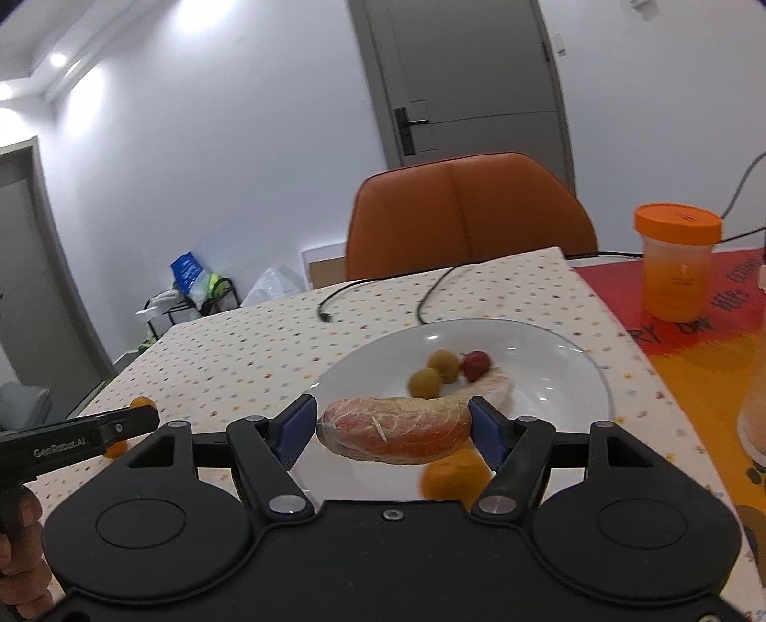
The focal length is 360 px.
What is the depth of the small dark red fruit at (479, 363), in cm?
27.9
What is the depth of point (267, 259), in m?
1.825
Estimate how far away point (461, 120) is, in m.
1.433
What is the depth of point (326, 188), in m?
1.640
